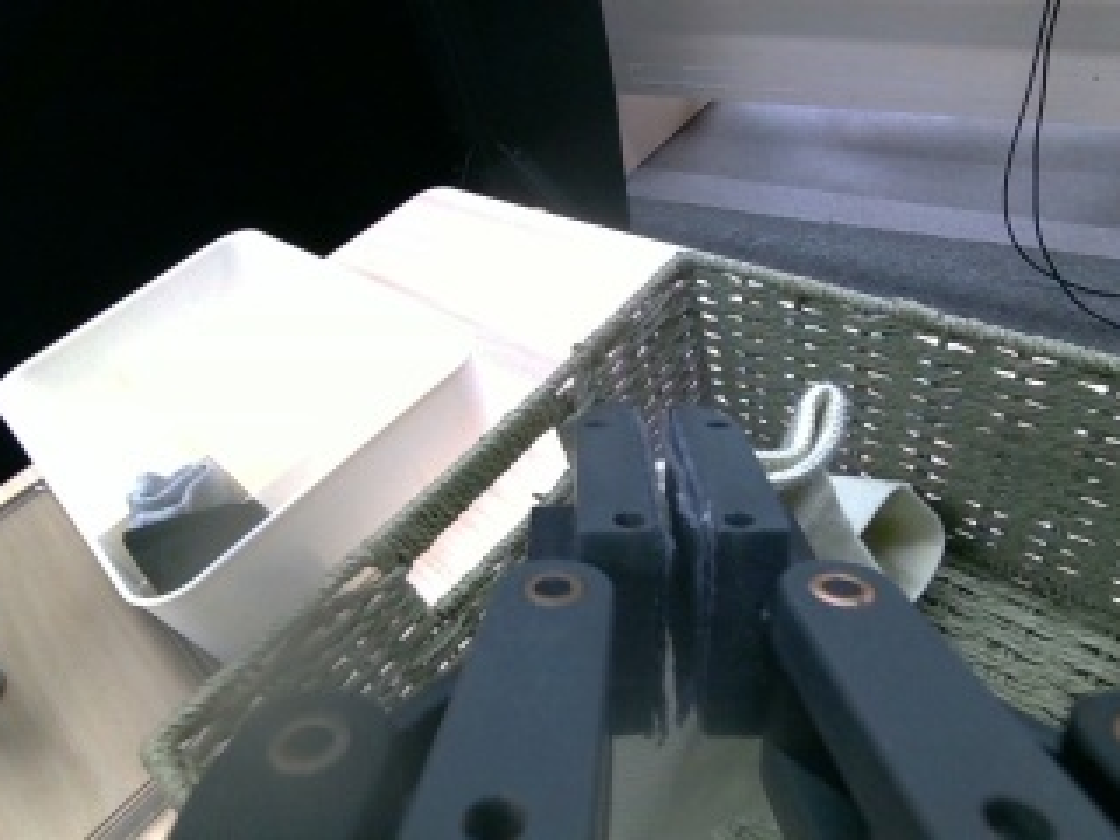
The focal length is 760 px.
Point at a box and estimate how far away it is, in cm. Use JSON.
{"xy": [267, 365], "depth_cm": 52.2}
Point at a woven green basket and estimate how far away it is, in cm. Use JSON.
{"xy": [1118, 477], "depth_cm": 24.5}
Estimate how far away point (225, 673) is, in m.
0.22
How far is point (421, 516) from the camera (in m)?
0.26
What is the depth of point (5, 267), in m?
1.09
